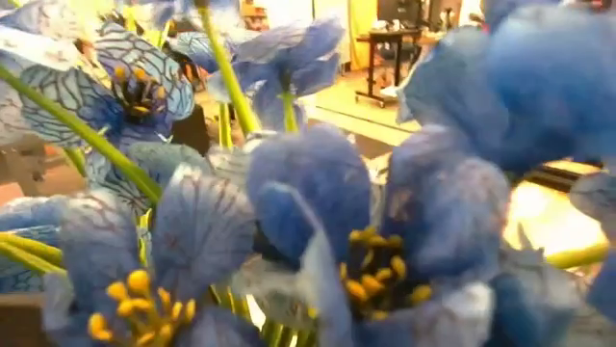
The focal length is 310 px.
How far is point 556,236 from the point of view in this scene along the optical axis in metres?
0.501

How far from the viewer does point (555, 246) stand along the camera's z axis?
1.576 feet
